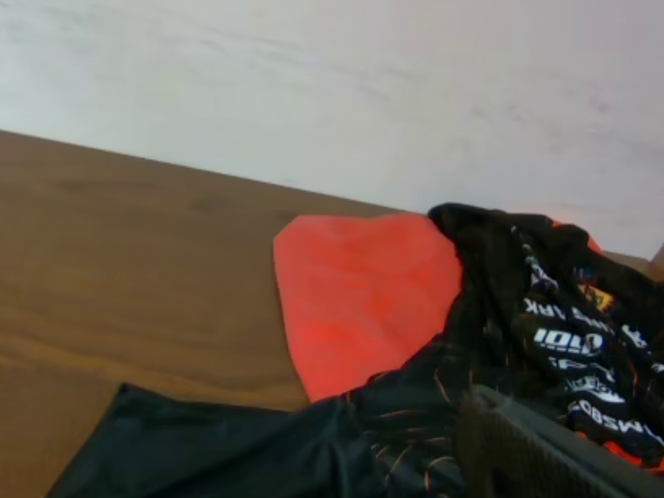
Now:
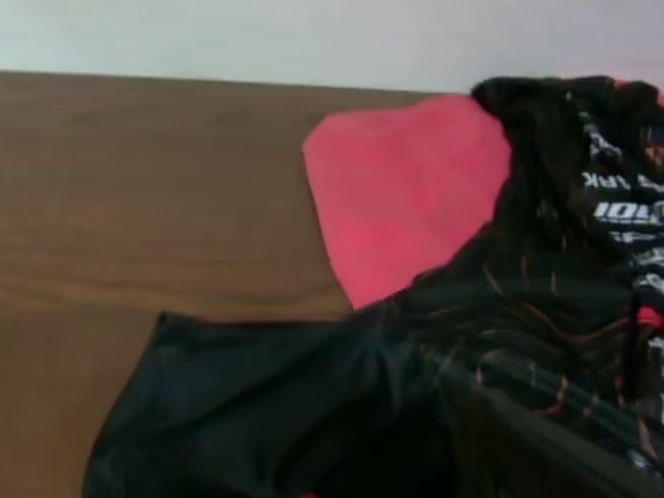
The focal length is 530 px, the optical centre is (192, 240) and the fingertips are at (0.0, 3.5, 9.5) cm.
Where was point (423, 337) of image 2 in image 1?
[375, 437]
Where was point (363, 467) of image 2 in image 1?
out of view
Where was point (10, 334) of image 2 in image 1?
out of view
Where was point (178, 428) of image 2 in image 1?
out of view
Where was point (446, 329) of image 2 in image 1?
[397, 432]
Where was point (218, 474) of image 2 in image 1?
out of view
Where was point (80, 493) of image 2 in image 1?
out of view
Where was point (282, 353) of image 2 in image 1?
[237, 438]
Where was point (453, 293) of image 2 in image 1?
[405, 398]
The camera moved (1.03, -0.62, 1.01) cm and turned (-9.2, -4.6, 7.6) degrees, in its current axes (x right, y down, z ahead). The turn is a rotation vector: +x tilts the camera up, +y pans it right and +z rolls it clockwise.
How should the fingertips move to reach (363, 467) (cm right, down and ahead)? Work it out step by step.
In image 1: out of view, so can't triangulate
Depth by eye ≈ 23.6 cm
Right of the camera = (x − centre x) × depth / focal length = (363 − 192) × 23.6 / 530 = 7.6 cm
Down from the camera = (y − centre y) × depth / focal length = (467 − 240) × 23.6 / 530 = 10.1 cm
Offset = (right, down, depth) − fingertips = (7.6, 10.1, 23.6) − (0.0, 3.5, 9.5) = (7.6, 6.6, 14.1) cm
Would the fingertips close on that exact spot? no
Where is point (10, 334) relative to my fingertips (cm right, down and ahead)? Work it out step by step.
In image 1: out of view, so can't triangulate
Depth by eye ≈ 30.5 cm
Right of the camera = (x − centre x) × depth / focal length = (10 − 192) × 30.5 / 530 = -10.5 cm
Down from the camera = (y − centre y) × depth / focal length = (334 − 240) × 30.5 / 530 = 5.4 cm
Offset = (right, down, depth) − fingertips = (-10.5, 5.4, 30.5) − (0.0, 3.5, 9.5) = (-10.5, 1.9, 21.0) cm
Would the fingertips close on that exact spot? no
